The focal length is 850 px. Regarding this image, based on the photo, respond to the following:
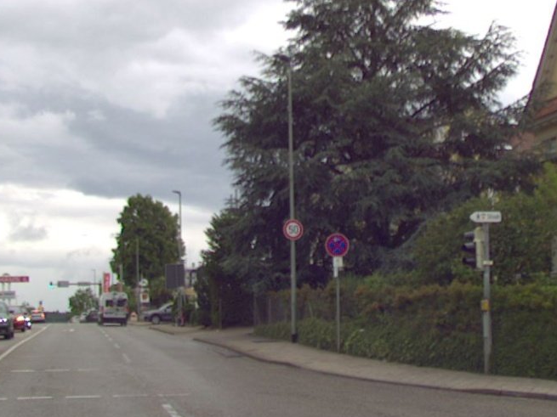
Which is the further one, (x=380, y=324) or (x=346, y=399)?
(x=380, y=324)

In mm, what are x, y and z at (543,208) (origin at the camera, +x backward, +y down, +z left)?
(-19858, 21, -6232)

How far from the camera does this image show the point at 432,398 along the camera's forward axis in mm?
12964

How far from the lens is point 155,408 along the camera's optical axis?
37.0 ft

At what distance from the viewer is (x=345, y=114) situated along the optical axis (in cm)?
2962

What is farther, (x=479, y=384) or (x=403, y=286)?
(x=403, y=286)

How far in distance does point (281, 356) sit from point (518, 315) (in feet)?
22.8

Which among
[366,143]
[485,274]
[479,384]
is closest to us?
[479,384]

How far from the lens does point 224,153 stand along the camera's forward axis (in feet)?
117

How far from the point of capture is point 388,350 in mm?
19722

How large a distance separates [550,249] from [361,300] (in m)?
6.87

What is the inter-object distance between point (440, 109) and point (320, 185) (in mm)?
5864

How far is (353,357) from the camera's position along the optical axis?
20123 mm

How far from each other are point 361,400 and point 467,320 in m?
5.79

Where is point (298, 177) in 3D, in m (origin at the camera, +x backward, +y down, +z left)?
(-29.03, -1.01, -0.73)

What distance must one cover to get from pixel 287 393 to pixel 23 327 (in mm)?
36283

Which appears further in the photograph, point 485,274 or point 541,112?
point 541,112

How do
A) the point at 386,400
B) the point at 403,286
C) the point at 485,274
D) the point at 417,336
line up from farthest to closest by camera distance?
the point at 403,286, the point at 417,336, the point at 485,274, the point at 386,400

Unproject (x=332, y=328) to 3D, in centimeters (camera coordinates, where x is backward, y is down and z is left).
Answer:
(-2252, 313, -145)

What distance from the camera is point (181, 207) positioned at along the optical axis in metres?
57.2

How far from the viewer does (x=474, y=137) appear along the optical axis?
31.6 m

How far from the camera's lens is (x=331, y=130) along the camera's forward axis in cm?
2974

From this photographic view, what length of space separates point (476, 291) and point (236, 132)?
16.7m
